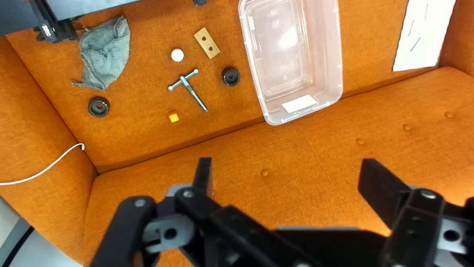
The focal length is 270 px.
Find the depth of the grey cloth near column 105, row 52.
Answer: around 75.2 cm
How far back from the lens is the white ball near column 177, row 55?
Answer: around 80.3 cm
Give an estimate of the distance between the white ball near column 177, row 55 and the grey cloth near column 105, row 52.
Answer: around 19.5 cm
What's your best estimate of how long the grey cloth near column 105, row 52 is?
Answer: around 20.1 cm
